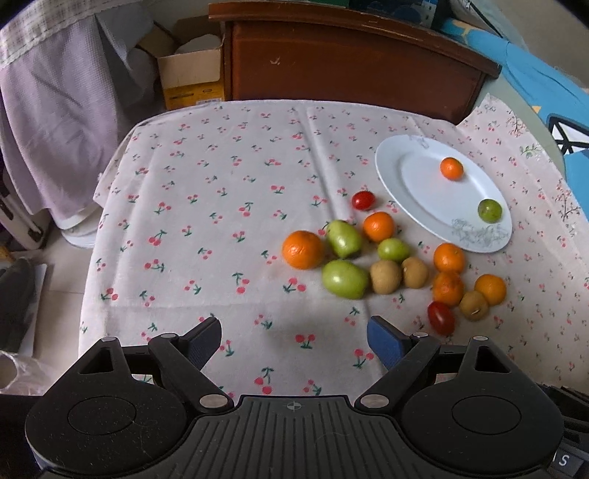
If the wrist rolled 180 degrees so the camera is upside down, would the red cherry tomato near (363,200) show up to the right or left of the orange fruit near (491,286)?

Right

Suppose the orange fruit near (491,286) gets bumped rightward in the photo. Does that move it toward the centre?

No

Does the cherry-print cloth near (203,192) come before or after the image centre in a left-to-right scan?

Before

